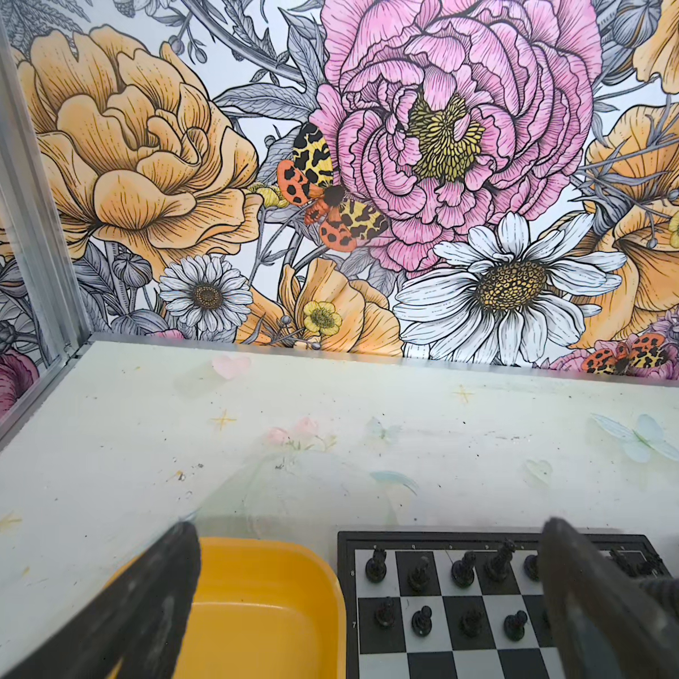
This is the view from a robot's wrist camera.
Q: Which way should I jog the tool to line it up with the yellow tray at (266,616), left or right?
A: Left.
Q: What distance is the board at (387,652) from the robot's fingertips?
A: ~255mm.
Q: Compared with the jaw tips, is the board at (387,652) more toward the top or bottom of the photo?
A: Bottom.
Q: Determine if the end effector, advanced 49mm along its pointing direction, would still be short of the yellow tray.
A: Yes.
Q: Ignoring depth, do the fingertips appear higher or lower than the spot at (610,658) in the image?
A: Higher.
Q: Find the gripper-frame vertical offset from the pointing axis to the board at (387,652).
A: 238mm down.
